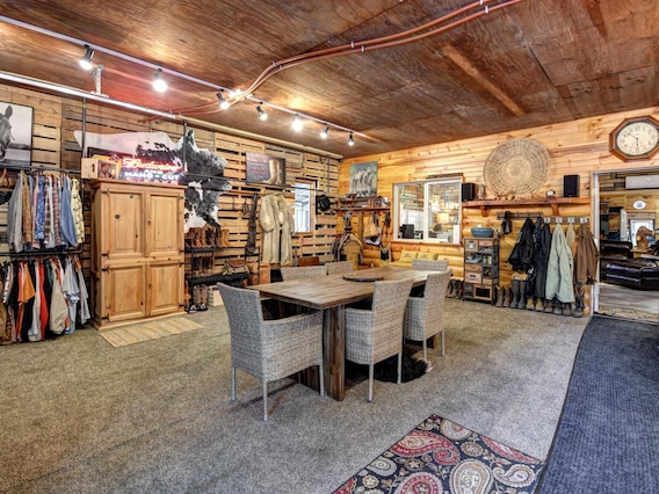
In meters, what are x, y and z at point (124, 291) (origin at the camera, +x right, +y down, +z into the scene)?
(-2.61, 0.57, 4.75)

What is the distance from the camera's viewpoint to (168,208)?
5.12 meters

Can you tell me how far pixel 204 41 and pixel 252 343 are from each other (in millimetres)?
2553

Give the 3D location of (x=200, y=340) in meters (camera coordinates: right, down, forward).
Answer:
(-1.47, 1.06, 4.19)

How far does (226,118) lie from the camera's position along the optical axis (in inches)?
216

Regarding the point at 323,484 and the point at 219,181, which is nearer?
the point at 323,484

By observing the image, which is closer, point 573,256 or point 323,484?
point 323,484

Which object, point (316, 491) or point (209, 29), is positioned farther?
point (209, 29)

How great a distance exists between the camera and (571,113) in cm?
489

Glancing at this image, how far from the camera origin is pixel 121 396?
2862 millimetres

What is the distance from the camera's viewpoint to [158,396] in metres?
2.86

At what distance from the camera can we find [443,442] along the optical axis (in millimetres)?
2187

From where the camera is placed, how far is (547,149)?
5.50 m

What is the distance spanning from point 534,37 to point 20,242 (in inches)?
215

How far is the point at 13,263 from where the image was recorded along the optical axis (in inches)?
162

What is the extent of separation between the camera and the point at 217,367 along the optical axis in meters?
3.42

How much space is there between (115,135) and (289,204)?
9.95 ft

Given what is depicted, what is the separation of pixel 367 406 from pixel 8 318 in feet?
13.1

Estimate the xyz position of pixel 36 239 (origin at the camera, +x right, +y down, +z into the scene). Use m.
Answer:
(-3.26, -0.08, 4.17)

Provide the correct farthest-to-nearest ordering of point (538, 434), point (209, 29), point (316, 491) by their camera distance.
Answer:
point (209, 29), point (538, 434), point (316, 491)

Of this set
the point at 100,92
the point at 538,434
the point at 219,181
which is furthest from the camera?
the point at 219,181

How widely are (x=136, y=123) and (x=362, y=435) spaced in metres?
5.24

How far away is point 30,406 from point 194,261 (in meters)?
3.27
